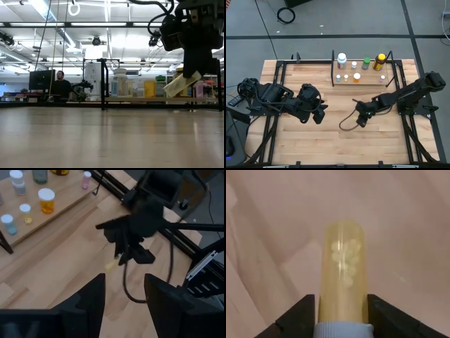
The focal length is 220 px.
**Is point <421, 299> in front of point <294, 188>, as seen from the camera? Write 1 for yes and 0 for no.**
1

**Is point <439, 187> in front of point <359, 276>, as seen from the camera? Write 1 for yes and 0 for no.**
0

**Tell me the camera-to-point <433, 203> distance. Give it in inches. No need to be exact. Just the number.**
6

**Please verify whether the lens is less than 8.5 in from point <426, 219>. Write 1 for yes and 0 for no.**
1

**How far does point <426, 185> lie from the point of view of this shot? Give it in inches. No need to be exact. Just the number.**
6

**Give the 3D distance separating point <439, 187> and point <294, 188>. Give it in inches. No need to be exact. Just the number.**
4

